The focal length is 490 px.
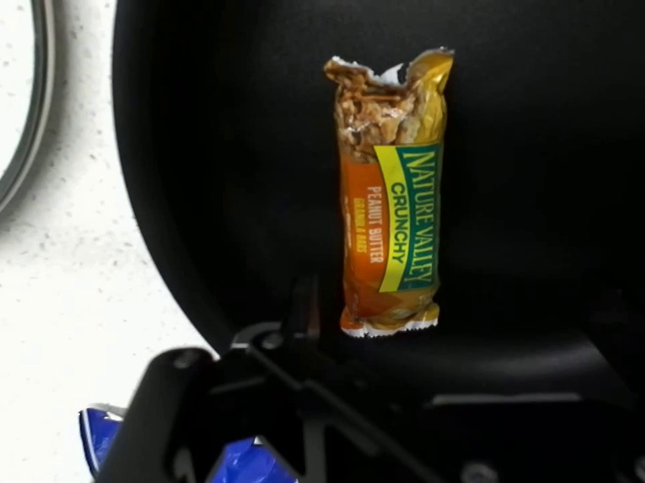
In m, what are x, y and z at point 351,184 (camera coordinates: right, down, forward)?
(0.011, -0.022, 0.188)

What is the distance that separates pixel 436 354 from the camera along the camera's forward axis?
246 millimetres

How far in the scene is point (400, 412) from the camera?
0.270ft

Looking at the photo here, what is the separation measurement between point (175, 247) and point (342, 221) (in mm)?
75

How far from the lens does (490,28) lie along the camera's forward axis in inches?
7.04

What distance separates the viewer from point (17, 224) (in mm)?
242

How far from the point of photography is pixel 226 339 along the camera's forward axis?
18.9cm

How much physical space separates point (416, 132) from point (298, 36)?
0.187 feet

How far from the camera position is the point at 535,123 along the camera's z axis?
0.638 ft

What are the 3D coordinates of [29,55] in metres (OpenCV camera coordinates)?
(-0.116, -0.074, 0.202)

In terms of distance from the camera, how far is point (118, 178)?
8.91 inches

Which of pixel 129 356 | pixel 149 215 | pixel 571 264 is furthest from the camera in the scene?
pixel 129 356

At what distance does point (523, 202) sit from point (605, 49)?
67 millimetres

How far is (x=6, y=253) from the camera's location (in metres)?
0.251

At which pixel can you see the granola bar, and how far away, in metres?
[394,221], 0.193 metres

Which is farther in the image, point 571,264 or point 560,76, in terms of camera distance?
point 571,264

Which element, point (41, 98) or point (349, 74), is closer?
point (349, 74)

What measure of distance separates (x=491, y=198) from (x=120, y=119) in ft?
0.486
